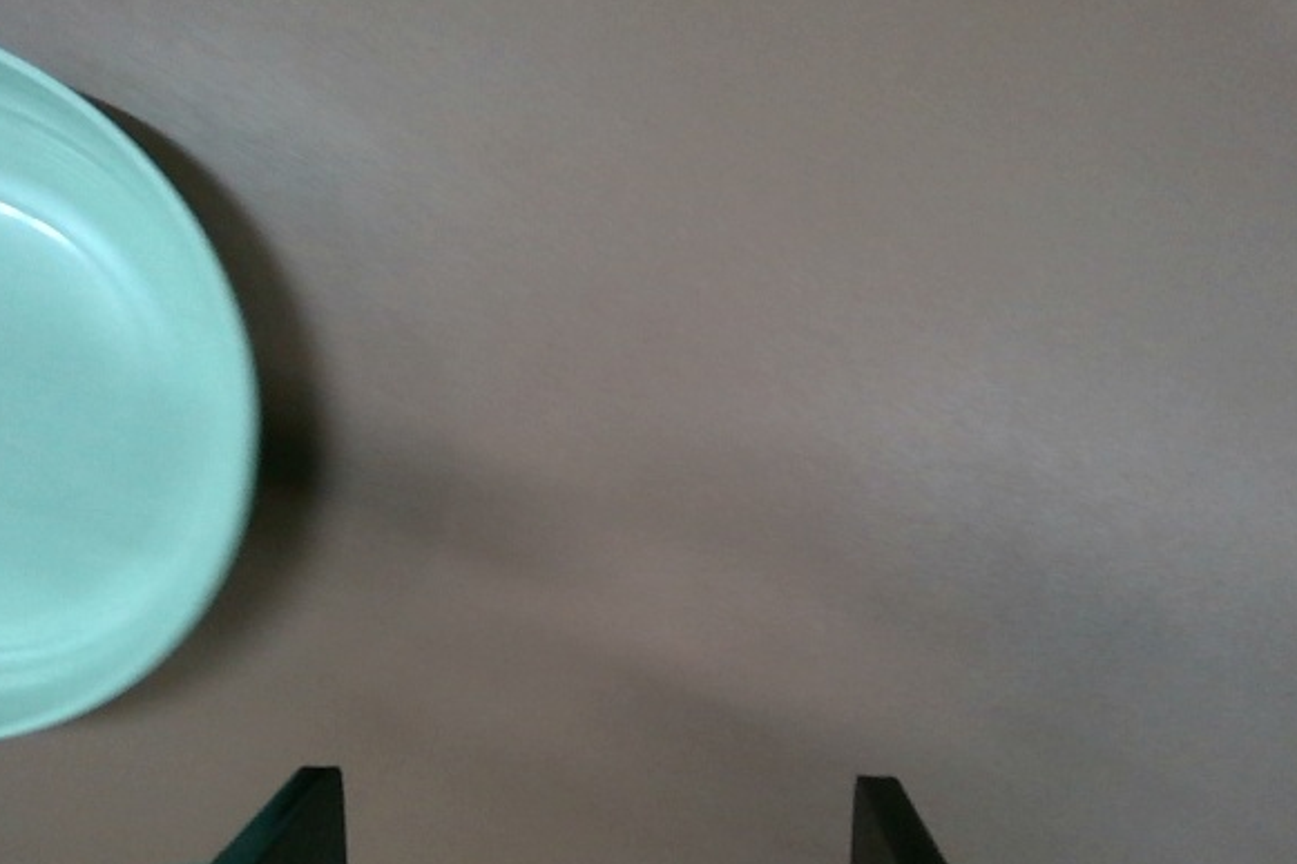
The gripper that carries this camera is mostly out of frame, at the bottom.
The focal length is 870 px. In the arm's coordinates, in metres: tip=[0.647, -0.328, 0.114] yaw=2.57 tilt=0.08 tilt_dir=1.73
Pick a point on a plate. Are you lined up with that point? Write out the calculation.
Plate: pixel (68, 420)
Where the gripper would land: (604, 637)
Offset right in the picture ~ -0.157 m
Offset up in the picture ~ 0.074 m
Picture right, in the arm's axes = (cos(yaw), sin(yaw)) = (cos(2.57), sin(2.57)) = (-0.841, 0.541)
Picture up, in the arm's axes = (-sin(yaw), cos(yaw)) = (-0.541, -0.841)
Move = offset right * picture right + offset up * picture up = -0.157 * (-0.841, 0.541) + 0.074 * (-0.541, -0.841) = (0.092, -0.147) m
Target = tip + move = (0.647, -0.328) + (0.092, -0.147) = (0.739, -0.475) m
Length of the move = sqrt(0.092**2 + (-0.147)**2) = 0.173 m
Lined up (within 0.02 m)? 0.173 >= 0.02, so no
